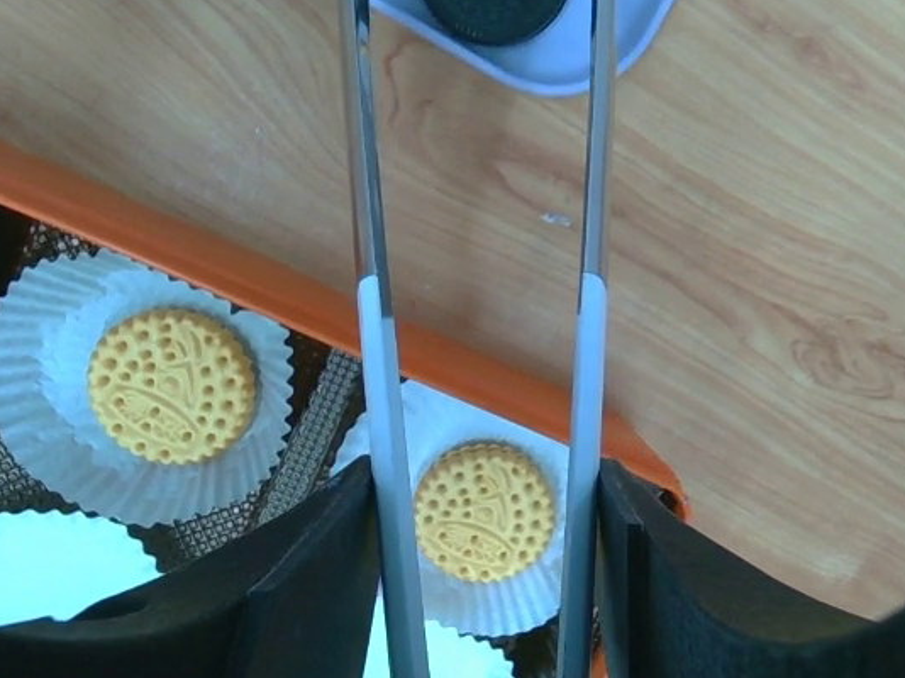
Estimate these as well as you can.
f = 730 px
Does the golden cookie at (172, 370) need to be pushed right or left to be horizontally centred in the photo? Right.
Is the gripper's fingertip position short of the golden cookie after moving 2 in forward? Yes.
